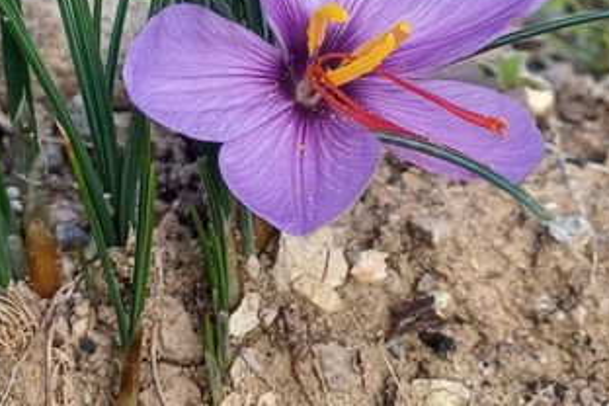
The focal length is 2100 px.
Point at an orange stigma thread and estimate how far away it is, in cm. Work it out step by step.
Position in the image: (365, 65)
Endpoints: (309, 47), (502, 133)
Size in pixels = sqrt((502 - 309)**2 + (133 - 47)**2) = 211 px
Physical size ~ 3.0 cm
Distance from the camera = focal length * physical size / size in pixels = 2100 * 3.0 / 211 = 29.9 cm
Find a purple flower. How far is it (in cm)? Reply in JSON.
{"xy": [354, 24], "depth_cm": 31.0}
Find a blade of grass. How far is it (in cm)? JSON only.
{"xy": [588, 20], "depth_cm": 29.8}
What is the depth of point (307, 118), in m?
0.299
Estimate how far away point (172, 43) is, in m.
0.280
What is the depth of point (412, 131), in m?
0.299
